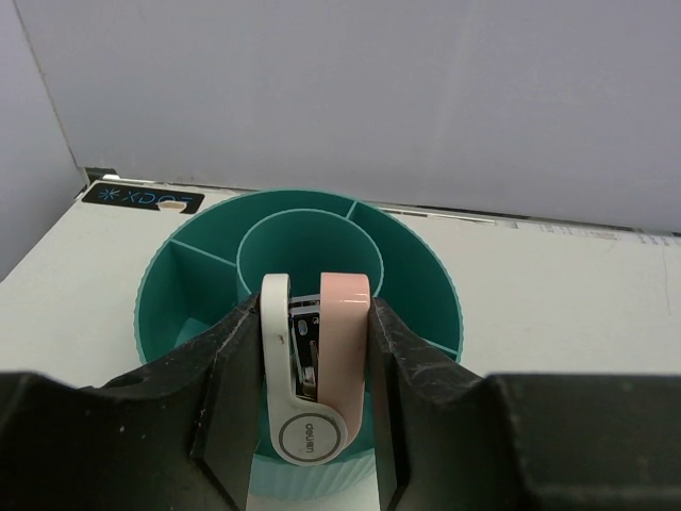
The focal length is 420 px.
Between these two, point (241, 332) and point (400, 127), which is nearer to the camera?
point (241, 332)

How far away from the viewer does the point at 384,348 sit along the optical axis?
0.100 metres

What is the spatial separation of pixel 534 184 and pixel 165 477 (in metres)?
0.464

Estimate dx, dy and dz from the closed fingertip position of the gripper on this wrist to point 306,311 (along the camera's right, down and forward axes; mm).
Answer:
(-3, -1, -20)

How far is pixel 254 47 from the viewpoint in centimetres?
36.2

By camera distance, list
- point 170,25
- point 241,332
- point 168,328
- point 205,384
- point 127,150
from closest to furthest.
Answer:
point 205,384, point 241,332, point 168,328, point 170,25, point 127,150

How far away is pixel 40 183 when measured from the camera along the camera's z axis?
399mm

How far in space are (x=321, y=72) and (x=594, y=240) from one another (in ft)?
1.023

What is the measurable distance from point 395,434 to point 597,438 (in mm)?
60

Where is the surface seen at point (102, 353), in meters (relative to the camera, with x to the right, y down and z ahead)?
(-0.153, 0.063, 0.276)

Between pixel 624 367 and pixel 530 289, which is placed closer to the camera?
pixel 624 367

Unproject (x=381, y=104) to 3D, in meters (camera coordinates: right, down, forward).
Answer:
(0.046, -0.145, 0.392)

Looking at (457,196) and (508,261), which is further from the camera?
(457,196)

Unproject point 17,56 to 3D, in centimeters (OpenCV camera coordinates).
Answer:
(-27.2, -17.4, 35.7)

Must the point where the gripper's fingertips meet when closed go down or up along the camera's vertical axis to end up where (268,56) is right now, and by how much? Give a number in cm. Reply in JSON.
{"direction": "up", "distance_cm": 19.5}

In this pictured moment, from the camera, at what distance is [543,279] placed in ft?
1.198

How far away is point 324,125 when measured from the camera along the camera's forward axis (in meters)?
0.409

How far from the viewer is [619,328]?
1.080ft

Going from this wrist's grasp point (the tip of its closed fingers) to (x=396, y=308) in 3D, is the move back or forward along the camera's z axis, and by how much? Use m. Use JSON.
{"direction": "forward", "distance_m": 0.098}

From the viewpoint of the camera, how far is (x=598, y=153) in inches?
16.29

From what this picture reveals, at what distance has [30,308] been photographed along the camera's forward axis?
0.975 feet

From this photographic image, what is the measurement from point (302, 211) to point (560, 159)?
1.116ft

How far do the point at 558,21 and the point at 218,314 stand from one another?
1.143 ft

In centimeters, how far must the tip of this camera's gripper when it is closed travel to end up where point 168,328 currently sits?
11.8

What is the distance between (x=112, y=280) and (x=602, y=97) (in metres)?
0.450

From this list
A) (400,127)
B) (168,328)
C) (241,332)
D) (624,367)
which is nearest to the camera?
(241,332)

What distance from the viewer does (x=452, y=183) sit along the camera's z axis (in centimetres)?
44.9
